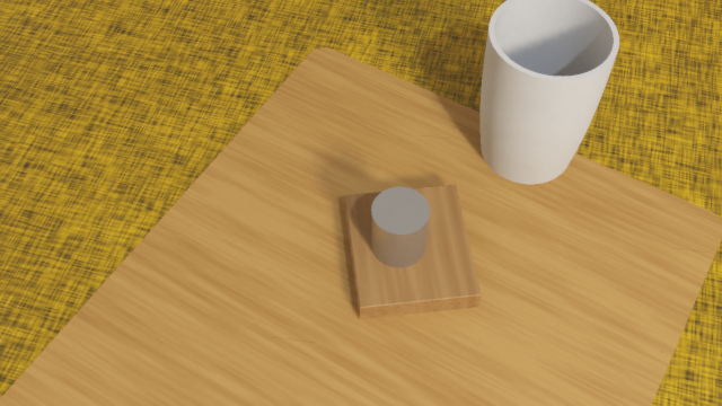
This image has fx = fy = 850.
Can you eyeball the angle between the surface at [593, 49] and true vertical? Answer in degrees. about 1°
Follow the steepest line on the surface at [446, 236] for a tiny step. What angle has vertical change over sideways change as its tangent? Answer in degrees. about 0°
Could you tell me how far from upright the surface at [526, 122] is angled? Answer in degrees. about 2°
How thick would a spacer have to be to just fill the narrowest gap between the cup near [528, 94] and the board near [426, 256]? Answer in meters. about 0.029 m
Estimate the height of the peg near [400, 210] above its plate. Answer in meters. about 0.032 m
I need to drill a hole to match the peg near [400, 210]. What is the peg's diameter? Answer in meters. about 0.030 m
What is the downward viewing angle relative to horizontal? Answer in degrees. about 54°
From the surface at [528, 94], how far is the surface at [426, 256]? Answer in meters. about 0.100 m
